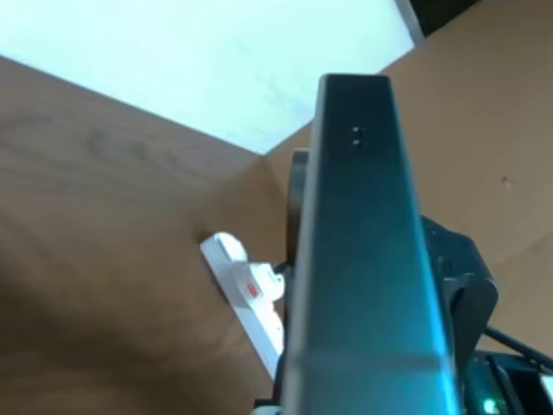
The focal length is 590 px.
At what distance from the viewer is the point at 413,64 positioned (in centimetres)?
106.7

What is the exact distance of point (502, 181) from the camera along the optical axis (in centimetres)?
97.7

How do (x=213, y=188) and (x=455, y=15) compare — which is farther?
(x=455, y=15)

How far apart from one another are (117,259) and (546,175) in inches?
27.94

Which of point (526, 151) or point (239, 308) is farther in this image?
point (526, 151)

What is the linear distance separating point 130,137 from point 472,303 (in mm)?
599

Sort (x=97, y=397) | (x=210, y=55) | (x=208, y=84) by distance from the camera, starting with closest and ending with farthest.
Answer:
(x=97, y=397) → (x=210, y=55) → (x=208, y=84)

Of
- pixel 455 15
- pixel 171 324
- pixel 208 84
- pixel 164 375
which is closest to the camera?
pixel 164 375

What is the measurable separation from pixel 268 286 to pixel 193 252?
101 millimetres

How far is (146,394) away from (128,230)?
0.191m

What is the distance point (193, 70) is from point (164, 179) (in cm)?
15.5

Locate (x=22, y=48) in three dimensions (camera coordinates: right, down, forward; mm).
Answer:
(-249, -157, 633)

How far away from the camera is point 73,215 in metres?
0.564

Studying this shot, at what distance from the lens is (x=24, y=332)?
43.3 cm

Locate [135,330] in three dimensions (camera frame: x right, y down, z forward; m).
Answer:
(-0.124, 0.110, 0.537)

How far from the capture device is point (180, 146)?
882mm

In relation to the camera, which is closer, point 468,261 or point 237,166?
point 468,261

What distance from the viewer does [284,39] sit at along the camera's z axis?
860 millimetres

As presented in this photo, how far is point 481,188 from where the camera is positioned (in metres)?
0.991

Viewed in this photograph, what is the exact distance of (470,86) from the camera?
101.5cm

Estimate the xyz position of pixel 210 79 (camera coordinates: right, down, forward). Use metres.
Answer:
(-0.089, -0.177, 0.855)

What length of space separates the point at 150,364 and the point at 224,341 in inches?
5.51

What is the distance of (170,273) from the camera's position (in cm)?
64.7
